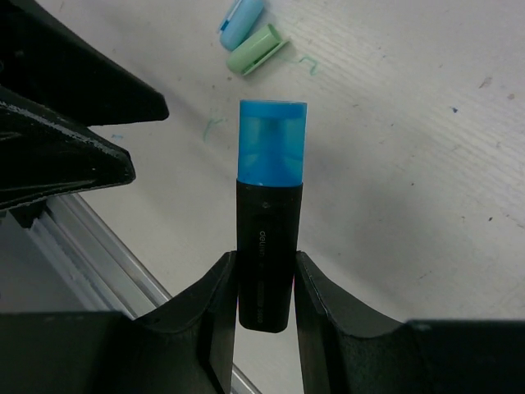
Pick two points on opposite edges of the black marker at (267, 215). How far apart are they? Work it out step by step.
True size ~ 2.5 cm
Edge pixels: (237, 214), (299, 218)
Size in the image = sqrt((299 - 237)**2 + (218 - 214)**2) = 62 px
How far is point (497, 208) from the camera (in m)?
0.18
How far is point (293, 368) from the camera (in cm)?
24.3
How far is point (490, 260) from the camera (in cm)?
18.3
